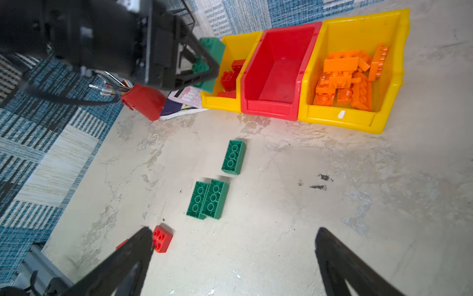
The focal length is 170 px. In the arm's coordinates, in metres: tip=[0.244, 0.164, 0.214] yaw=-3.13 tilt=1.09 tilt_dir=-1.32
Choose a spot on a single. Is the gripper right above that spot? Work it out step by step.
Single: at (233, 156)
Where the gripper would land: (287, 252)
Error right in the picture ~ -0.077 m
Error up in the picture ~ 0.160 m
Picture right, in the arm's axes = (cos(yaw), sin(yaw)) = (cos(-3.13), sin(-3.13)) = (-1.000, -0.012)
Picture up, in the arm's axes = (-sin(yaw), cos(yaw)) = (0.012, -1.000)
Move = error right * picture right + error up * picture up = -0.077 * (-1.000, -0.012) + 0.160 * (0.012, -1.000) = (0.079, -0.159) m
Goal = tip + move = (0.244, 0.164) + (0.079, -0.159) = (0.323, 0.005) m
Length of the move = sqrt(0.079**2 + (-0.159)**2) = 0.178 m
Lined up (within 0.02 m)? 0.178 >= 0.02, so no
